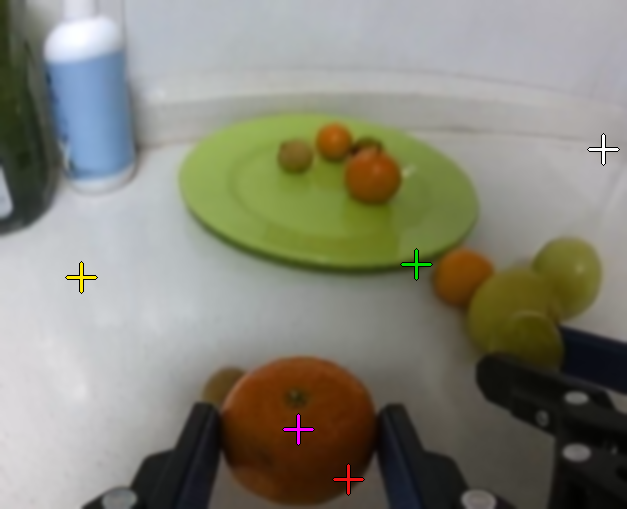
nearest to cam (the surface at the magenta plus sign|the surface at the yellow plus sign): the surface at the magenta plus sign
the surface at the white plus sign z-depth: 55.7 centimeters
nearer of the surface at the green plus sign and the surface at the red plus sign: the surface at the red plus sign
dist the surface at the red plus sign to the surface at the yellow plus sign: 21.7 centimeters
